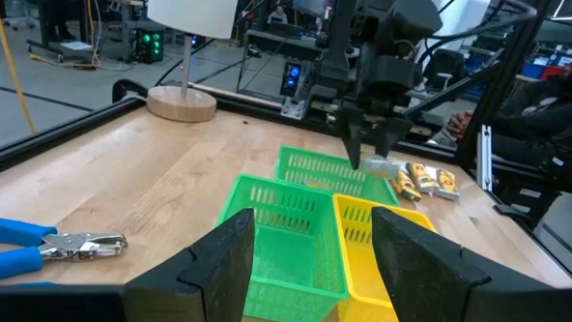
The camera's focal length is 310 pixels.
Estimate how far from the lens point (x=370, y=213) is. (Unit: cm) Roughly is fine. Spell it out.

thirty-six centimetres

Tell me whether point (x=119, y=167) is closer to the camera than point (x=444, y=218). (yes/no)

yes

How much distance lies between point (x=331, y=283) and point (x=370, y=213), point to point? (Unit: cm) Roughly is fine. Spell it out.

twelve centimetres

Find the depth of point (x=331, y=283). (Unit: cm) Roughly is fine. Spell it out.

twenty-six centimetres

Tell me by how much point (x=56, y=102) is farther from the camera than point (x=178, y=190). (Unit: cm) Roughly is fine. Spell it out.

two hundred twenty-six centimetres

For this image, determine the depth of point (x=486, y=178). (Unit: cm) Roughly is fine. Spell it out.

sixty-five centimetres

